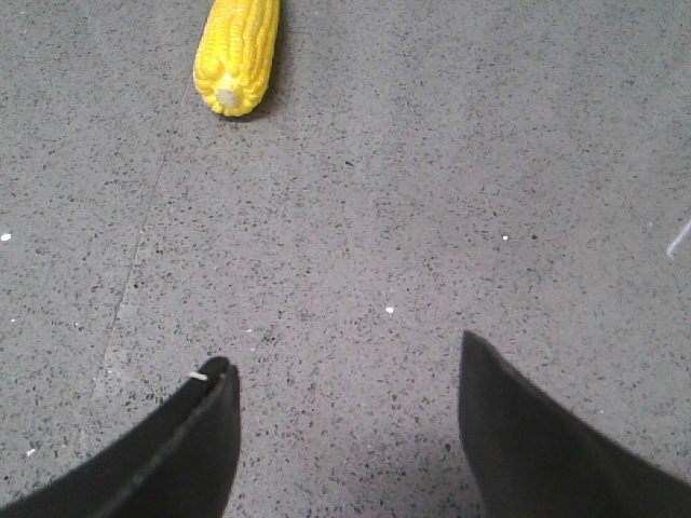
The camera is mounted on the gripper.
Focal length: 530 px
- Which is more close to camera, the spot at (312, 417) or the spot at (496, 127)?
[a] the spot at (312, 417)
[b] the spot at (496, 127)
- a
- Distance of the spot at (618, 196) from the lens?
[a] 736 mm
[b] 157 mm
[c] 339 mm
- c
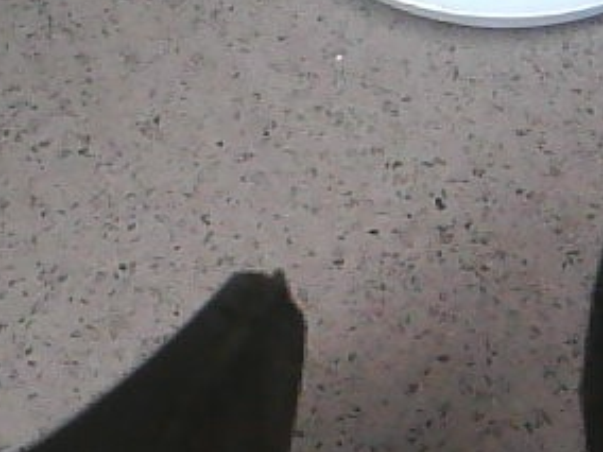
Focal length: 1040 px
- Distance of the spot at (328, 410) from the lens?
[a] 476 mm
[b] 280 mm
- b
